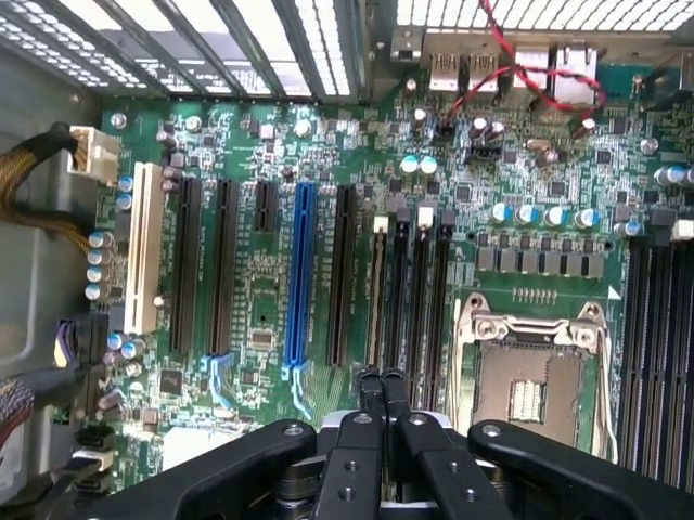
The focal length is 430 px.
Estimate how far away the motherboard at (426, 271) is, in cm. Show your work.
True size ≈ 27.2 cm
Opposite edges: (87, 293), (629, 259)
Size in the image = √((629 − 87)² + (293 − 259)²) = 543 px
Distance from the camera = focal length × true size ÷ size in the image = 430 × 27.2 ÷ 543 = 21.5 cm
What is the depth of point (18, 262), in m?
0.191
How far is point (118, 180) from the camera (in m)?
0.226
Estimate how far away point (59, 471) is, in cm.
20.8
